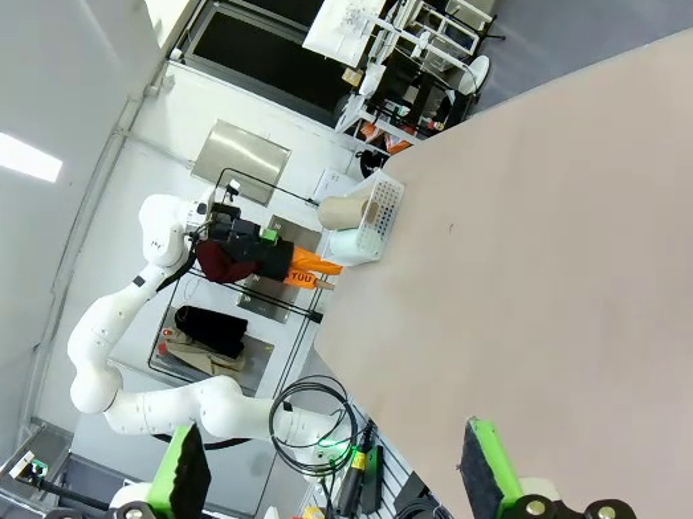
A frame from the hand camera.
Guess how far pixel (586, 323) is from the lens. 0.43 m
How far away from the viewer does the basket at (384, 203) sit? 1.13 m
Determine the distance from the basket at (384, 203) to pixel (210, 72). 4.03 m
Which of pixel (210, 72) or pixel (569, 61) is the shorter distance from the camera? Pixel (569, 61)
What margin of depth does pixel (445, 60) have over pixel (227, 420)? 2.23 m
